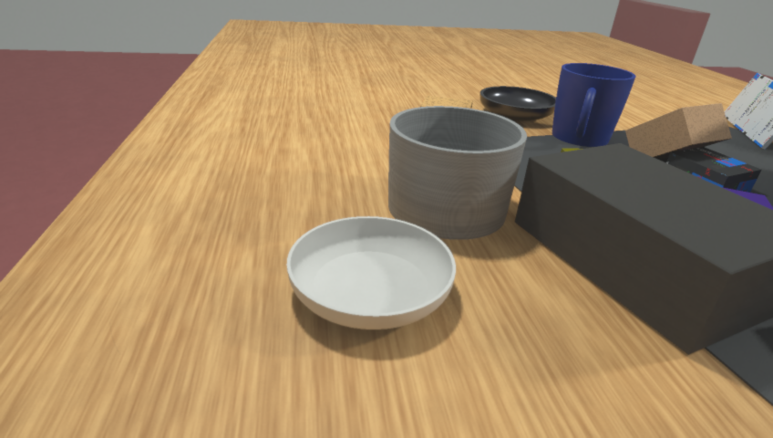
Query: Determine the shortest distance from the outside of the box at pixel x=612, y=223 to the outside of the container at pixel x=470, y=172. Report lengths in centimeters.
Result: 0.6
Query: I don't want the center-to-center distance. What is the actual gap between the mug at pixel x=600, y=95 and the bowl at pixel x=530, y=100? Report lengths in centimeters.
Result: 1.1
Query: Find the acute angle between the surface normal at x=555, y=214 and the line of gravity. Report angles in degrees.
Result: 90
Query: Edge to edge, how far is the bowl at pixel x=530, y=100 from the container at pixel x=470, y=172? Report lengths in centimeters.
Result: 21.2
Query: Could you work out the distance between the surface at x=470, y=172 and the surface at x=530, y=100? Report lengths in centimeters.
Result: 42.3
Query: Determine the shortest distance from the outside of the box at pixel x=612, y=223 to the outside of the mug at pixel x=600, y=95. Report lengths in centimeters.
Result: 12.2
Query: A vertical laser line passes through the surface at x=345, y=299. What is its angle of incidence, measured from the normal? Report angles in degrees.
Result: 0
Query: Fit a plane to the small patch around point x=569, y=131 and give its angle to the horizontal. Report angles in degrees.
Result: 83
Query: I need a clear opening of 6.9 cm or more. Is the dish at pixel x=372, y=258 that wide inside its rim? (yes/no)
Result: yes
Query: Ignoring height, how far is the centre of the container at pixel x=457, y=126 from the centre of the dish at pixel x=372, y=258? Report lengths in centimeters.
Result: 14.0
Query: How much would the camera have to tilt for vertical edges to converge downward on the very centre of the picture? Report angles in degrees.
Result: 60
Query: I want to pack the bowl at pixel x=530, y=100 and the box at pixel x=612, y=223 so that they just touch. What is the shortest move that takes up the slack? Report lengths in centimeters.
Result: 21.8
